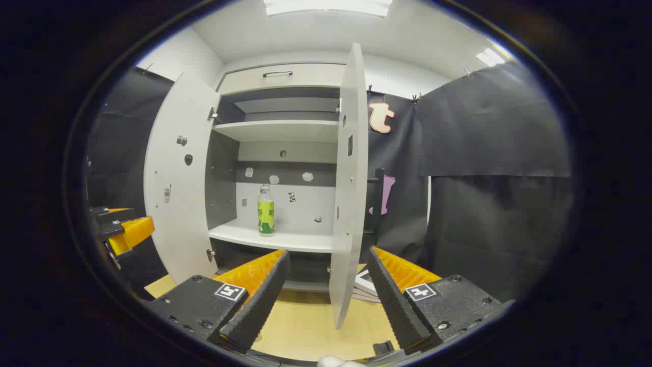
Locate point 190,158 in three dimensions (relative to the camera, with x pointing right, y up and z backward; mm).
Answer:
(-418, 100, -367)

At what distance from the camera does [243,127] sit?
0.499 meters

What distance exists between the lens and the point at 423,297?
0.179 feet

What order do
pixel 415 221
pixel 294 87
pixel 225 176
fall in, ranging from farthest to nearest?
pixel 415 221
pixel 225 176
pixel 294 87

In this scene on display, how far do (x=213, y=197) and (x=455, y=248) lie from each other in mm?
1229

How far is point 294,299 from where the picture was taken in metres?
0.540

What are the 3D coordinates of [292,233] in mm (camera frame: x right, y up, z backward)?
(-142, -219, -649)

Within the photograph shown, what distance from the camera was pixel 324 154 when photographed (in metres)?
0.755

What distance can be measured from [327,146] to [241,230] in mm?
574

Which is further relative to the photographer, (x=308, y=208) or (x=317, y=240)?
(x=308, y=208)

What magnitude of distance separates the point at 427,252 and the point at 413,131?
3.241 ft

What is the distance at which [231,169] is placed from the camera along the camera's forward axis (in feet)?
2.189

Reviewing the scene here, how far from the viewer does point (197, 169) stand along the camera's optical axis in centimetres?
41.0

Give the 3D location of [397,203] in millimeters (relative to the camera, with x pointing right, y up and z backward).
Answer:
(472, -120, -1027)

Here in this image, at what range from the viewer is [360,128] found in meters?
0.224

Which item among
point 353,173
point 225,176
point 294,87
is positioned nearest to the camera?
point 353,173

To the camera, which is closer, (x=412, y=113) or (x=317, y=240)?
(x=317, y=240)

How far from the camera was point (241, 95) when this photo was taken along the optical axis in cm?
47.7

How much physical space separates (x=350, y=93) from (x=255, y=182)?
25.07 inches

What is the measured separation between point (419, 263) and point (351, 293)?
1084 millimetres

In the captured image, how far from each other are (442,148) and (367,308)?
1.051 m

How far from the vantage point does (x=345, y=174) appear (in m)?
0.324
